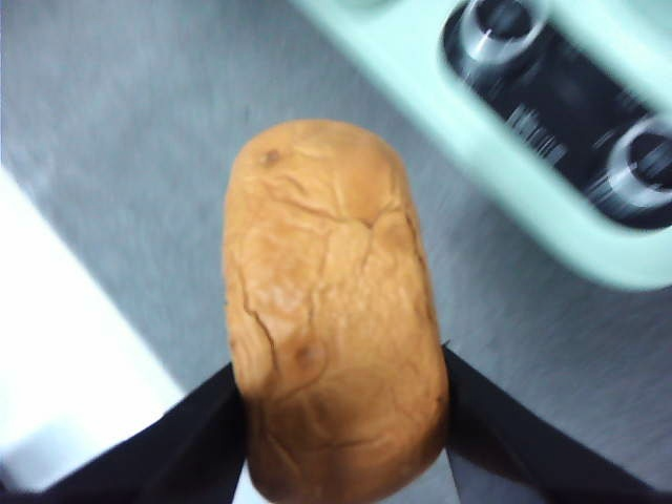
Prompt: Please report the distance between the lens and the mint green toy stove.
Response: Approx. 8.2 inches.

